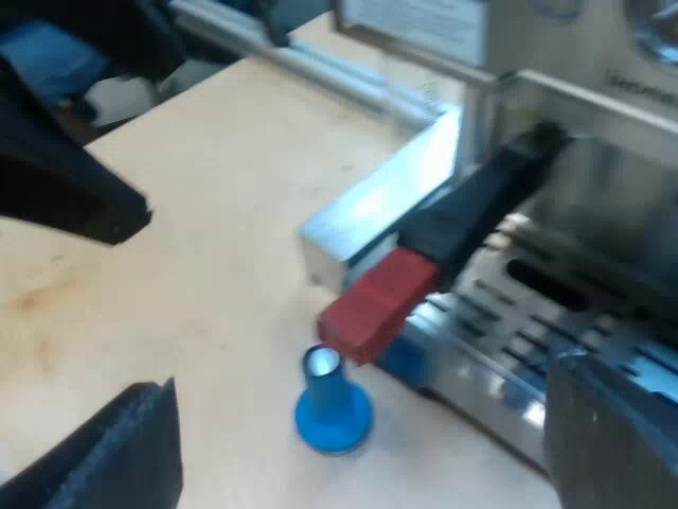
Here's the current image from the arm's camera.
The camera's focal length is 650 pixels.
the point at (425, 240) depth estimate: 24.7cm
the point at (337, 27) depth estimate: 29.6cm
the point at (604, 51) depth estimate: 21.4cm
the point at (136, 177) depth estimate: 60.2cm
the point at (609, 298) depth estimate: 39.7cm
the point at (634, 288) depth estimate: 40.0cm
